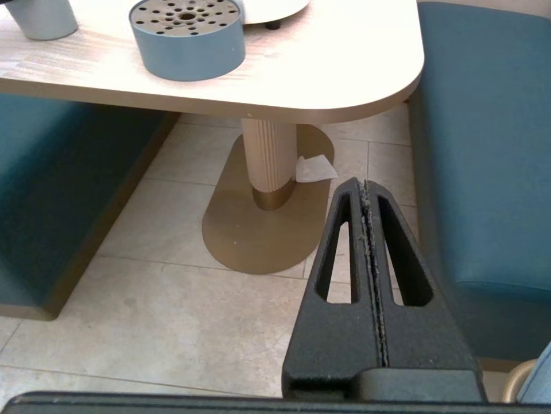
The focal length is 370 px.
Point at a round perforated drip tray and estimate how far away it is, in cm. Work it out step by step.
Location: (191, 18)
Edges: (131, 18), (237, 18)
Size in the image = 237 − 131 = 106 px
Real size ≈ 11.4 cm
Depth = focal length × real size ÷ size in the image = 370 × 11.4 ÷ 106 = 39.8 cm
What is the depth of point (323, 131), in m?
1.476
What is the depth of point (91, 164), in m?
0.955
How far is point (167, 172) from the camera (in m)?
1.294
